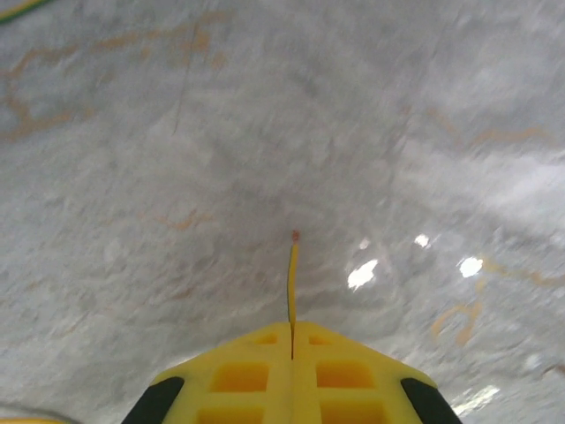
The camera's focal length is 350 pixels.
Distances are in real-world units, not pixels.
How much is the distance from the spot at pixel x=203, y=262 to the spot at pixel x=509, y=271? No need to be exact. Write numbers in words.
Nine centimetres
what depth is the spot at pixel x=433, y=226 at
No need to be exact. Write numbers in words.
Ten centimetres
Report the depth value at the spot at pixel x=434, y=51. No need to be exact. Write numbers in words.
Ten centimetres
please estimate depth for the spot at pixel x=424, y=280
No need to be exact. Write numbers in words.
Eleven centimetres
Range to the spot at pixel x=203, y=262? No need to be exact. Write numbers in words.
Ten centimetres
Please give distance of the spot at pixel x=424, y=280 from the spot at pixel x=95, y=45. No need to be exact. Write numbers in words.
Eleven centimetres
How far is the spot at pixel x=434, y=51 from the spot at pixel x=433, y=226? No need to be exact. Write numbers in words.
Five centimetres
